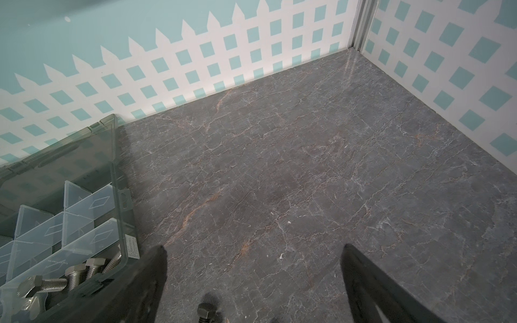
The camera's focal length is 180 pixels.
Operator: If a box is put right beside the screw at column 49, row 285 on its right-hand side in the picture, is it horizontally closer to the small white sticker at column 131, row 246 than the screw at column 49, row 285 is?
Robot: yes
Operator: Should an alarm that triggers when the small white sticker at column 131, row 246 is right of the gripper in the camera view stay silent?
Robot: yes
